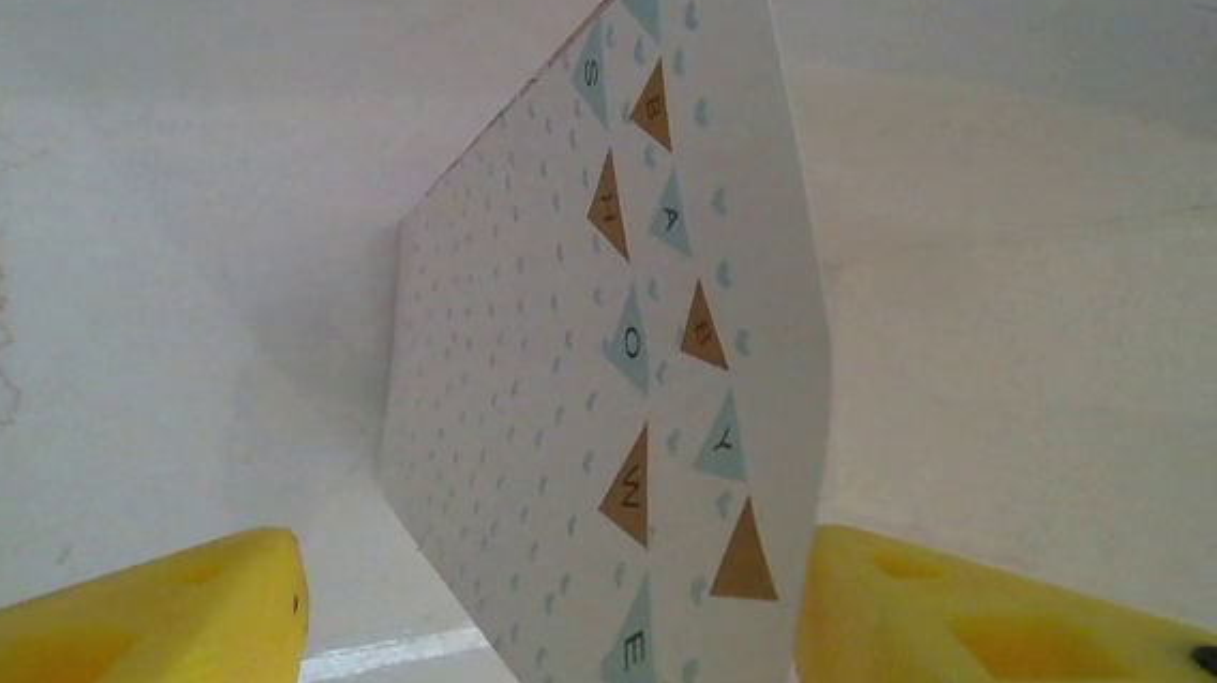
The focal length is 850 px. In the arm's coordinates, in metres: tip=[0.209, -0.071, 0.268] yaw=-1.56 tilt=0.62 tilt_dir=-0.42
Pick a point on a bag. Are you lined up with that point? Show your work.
Bag: pixel (575, 386)
Spot straight below the gripper: (365, 410)
Error right in the image ≈ 0.019 m
Error up in the image ≈ 0.018 m
Image right, in the arm's axes = (cos(yaw), sin(yaw)) = (cos(-1.56), sin(-1.56)) = (0.011, -1.000)
Image up, in the arm's axes = (-sin(yaw), cos(yaw)) = (1.000, 0.011)
Move = error right * image right + error up * image up = 0.019 * (0.011, -1.000) + 0.018 * (1.000, 0.011) = (0.018, -0.019) m
Target = tip + move = (0.209, -0.071) + (0.018, -0.019) = (0.227, -0.090) m
Distance to move = sqrt(0.018^2 + (-0.019)^2) = 0.026 m
Lined up (within 0.02 m)? 0.026 >= 0.02, so no
